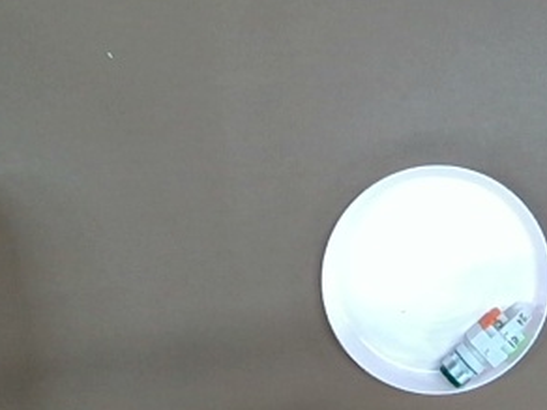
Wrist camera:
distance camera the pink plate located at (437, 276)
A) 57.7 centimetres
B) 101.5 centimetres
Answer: A) 57.7 centimetres
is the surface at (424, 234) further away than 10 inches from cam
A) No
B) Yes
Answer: B) Yes
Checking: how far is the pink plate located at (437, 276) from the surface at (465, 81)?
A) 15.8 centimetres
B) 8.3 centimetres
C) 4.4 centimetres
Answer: A) 15.8 centimetres
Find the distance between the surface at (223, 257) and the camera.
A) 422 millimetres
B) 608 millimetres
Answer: B) 608 millimetres
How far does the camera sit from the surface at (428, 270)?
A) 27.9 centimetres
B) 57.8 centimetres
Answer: B) 57.8 centimetres
